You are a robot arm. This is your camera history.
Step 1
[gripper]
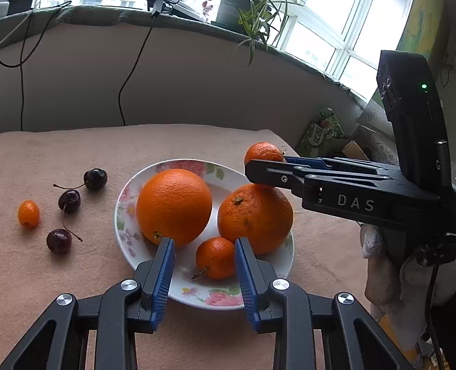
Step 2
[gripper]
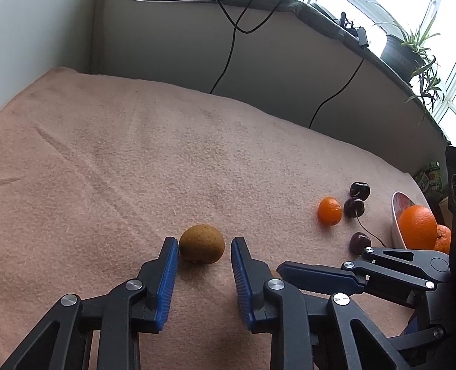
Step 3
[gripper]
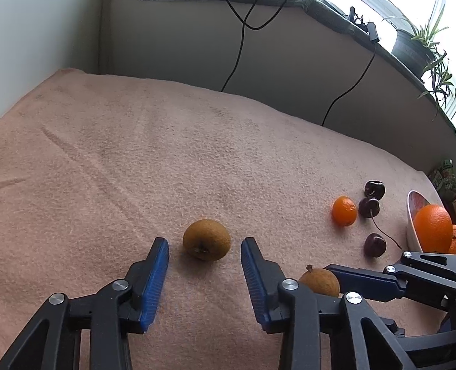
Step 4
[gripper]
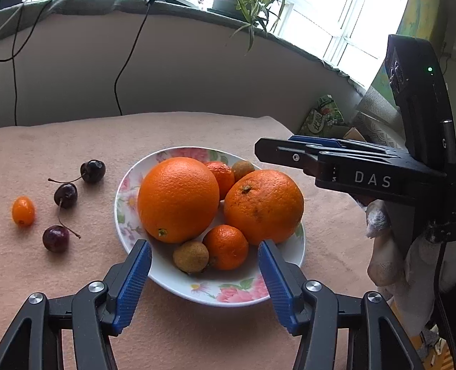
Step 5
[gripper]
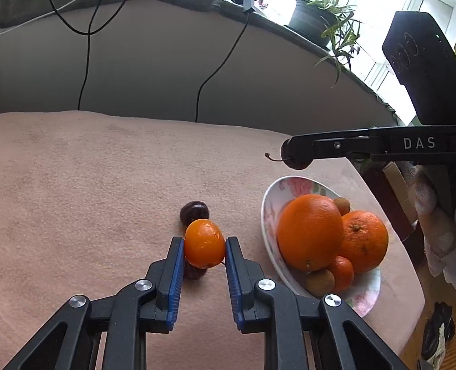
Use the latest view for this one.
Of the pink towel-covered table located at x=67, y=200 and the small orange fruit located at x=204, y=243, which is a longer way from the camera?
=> The pink towel-covered table.
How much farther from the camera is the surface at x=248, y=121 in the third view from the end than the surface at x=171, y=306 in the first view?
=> 9.0 centimetres.
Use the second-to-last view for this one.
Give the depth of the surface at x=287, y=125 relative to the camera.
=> 78.9 centimetres.
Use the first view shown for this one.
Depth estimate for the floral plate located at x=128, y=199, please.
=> 19.1 centimetres.
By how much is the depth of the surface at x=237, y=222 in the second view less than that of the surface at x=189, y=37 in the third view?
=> 16.3 centimetres.
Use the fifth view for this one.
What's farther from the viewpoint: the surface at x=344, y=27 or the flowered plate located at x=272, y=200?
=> The surface at x=344, y=27.
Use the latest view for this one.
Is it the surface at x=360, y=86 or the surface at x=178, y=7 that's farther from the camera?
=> The surface at x=360, y=86.
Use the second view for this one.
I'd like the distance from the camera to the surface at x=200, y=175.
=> 18.3 centimetres.
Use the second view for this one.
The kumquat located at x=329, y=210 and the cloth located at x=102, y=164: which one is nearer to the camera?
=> The cloth.
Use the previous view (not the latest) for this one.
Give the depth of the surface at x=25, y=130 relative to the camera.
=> 20.6 centimetres.
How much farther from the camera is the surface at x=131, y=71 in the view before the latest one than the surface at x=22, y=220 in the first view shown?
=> 23.9 centimetres.
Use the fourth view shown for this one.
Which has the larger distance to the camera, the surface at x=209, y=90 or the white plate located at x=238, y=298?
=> The surface at x=209, y=90.
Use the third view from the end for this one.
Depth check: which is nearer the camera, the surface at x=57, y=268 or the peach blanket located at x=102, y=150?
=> The surface at x=57, y=268.
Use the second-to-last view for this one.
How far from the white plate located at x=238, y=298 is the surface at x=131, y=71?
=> 44.1 centimetres.
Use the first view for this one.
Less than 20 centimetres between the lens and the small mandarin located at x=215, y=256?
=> Yes.
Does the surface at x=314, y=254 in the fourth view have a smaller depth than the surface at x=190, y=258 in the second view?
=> No.
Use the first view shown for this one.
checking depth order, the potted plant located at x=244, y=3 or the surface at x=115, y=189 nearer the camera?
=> The surface at x=115, y=189.
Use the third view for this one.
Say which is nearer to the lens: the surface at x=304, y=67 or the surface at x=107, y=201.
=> The surface at x=107, y=201.
